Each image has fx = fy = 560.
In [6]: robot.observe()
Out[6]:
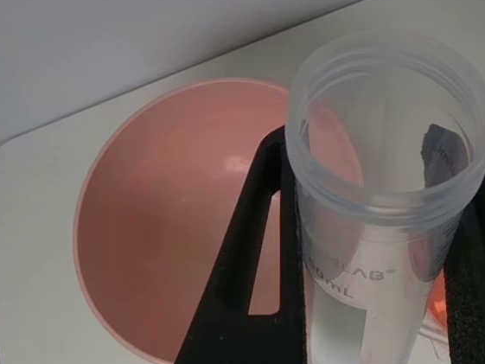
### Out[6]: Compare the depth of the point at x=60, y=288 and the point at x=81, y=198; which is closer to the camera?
the point at x=81, y=198

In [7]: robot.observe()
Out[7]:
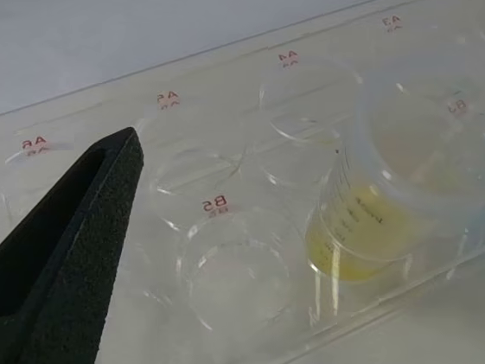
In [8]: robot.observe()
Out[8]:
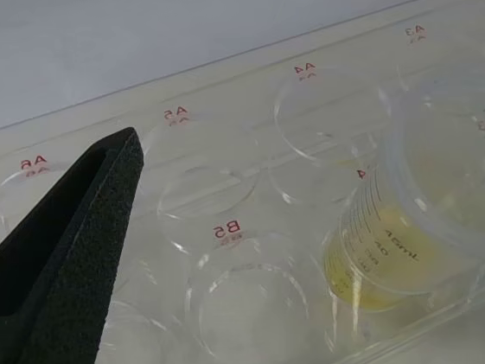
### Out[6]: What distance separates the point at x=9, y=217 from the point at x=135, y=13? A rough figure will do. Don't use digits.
seventeen centimetres

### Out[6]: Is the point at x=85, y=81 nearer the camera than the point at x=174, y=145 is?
no

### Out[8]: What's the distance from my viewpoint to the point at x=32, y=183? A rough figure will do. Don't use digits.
twenty-three centimetres

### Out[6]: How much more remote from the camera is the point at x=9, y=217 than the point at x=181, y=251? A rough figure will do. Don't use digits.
six centimetres

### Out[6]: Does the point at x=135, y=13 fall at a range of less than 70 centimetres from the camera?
yes

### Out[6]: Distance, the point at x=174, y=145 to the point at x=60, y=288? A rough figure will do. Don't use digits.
thirteen centimetres

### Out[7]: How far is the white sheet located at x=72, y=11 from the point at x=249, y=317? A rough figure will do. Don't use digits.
seventeen centimetres

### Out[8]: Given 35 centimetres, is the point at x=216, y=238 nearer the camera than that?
yes

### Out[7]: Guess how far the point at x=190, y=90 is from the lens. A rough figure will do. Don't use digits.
twenty-five centimetres

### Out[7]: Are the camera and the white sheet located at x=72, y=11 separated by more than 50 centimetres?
no

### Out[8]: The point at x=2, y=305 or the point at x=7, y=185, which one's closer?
the point at x=2, y=305

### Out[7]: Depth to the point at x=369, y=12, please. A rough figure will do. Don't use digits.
twenty-seven centimetres

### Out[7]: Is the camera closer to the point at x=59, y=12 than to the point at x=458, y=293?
no

